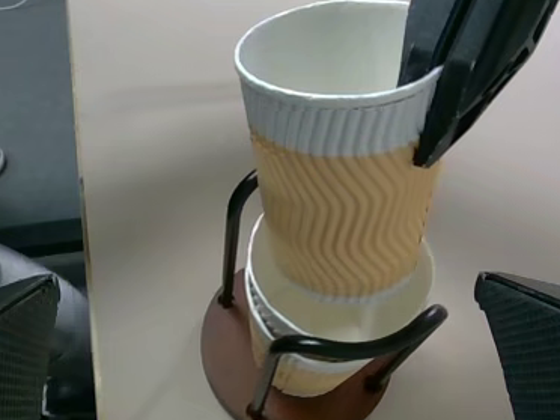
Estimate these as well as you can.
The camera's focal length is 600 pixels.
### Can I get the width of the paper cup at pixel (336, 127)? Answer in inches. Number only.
1.9

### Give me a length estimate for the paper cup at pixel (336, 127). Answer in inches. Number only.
4.0

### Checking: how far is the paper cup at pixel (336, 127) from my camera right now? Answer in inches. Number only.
6.2

